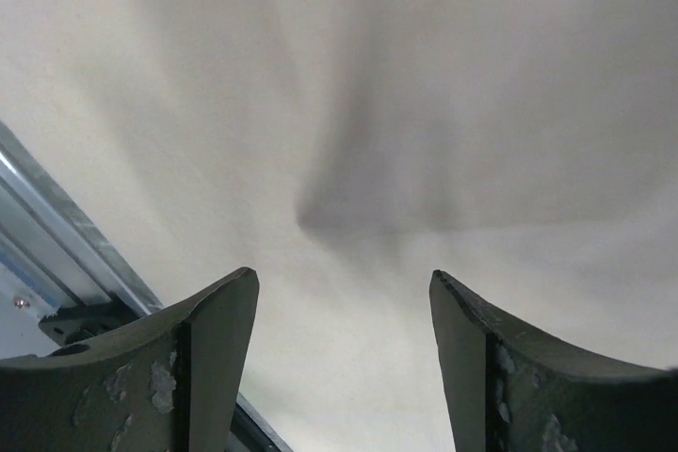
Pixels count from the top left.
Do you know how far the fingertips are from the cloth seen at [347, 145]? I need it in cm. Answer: About 4.8 cm.
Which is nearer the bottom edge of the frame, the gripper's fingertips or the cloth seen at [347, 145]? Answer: The gripper's fingertips.
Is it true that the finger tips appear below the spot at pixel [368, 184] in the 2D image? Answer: Yes.
